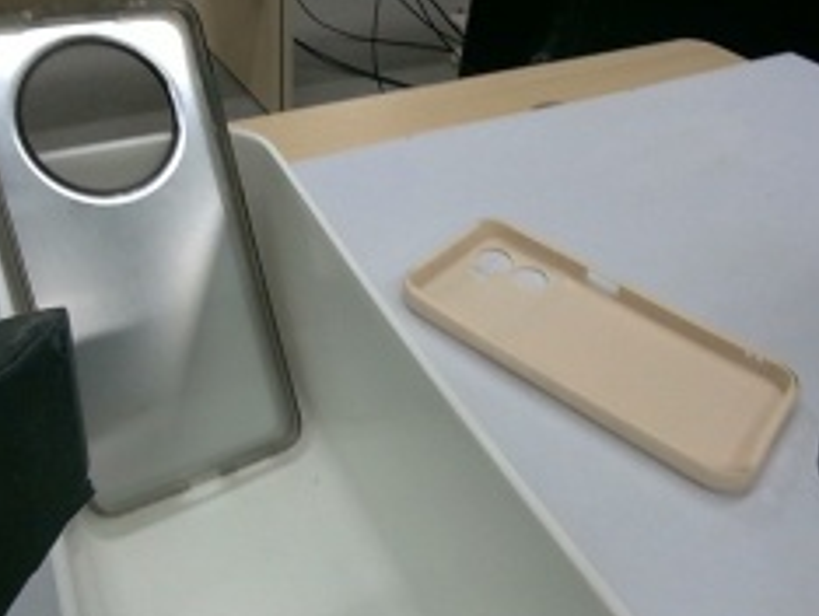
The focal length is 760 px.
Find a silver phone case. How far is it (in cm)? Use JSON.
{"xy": [138, 257], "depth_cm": 25.0}
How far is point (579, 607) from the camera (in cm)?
15.3
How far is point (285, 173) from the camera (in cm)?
25.6
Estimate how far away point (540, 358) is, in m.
0.333
